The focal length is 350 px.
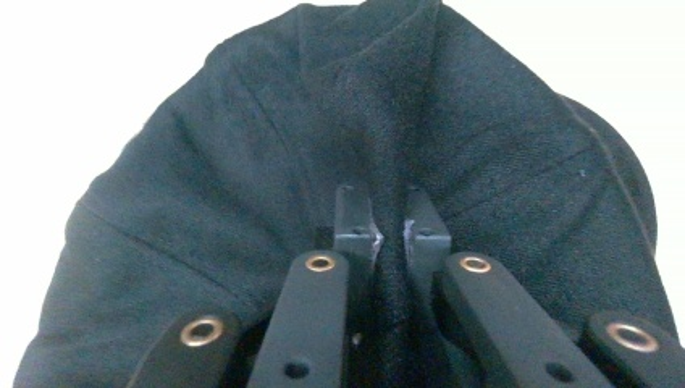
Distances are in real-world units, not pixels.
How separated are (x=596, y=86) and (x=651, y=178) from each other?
6.0 centimetres

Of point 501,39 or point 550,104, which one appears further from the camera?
point 501,39

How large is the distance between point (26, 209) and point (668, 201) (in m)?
0.348

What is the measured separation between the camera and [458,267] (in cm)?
7.3

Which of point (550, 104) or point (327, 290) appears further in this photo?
point (550, 104)

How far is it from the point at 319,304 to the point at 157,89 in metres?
0.208

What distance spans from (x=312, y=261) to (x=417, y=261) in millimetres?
25

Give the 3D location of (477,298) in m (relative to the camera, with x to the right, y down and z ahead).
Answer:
(0.025, 0.019, 0.063)

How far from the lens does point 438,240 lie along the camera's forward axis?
8.1 centimetres

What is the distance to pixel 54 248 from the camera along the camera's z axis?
0.617 feet

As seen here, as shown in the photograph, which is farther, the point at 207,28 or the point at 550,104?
the point at 207,28

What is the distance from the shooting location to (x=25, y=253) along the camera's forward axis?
0.188 metres

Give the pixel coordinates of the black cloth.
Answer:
[267, 162]

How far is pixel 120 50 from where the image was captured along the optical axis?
0.747 ft

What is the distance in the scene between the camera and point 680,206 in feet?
0.592

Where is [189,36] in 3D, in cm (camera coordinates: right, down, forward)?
(-9.9, -10.4, 22.8)

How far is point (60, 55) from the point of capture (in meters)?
0.228

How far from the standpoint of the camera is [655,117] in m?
0.196
